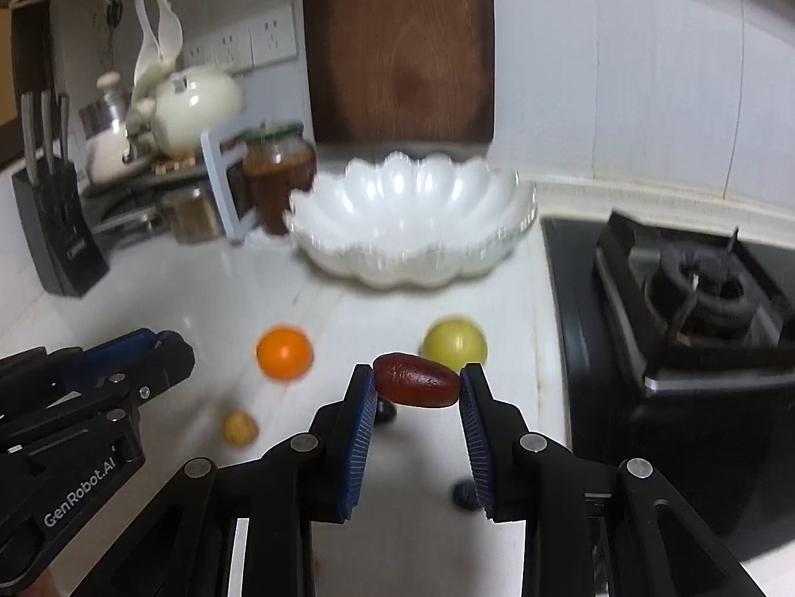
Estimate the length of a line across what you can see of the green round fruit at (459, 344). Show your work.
Real size ≈ 4.5 cm
Edges: (428, 329), (486, 358)
Size in pixels = √((486 - 428)² + (358 - 329)²) = 65 px
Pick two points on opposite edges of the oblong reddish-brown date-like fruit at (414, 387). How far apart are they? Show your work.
Real size ≈ 1.7 cm
Edges: (412, 406), (419, 356)
Size in pixels = √((419 - 412)² + (406 - 356)²) = 50 px
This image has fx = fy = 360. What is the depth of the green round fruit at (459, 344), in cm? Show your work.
Distance = focal length × real size / size in pixels = 360 × 4.5 / 65 = 24.9 cm
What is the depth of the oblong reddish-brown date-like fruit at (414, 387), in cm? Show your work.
Distance = focal length × real size / size in pixels = 360 × 1.7 / 50 = 12.2 cm
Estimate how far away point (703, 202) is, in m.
0.436
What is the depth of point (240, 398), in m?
0.249
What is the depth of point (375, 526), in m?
0.170
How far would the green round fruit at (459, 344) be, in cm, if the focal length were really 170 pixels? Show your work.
Distance = focal length × real size / size in pixels = 170 × 4.5 / 65 = 11.8 cm
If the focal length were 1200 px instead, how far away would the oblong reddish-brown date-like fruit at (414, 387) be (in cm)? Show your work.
Distance = focal length × real size / size in pixels = 1200 × 1.7 / 50 = 40.8 cm
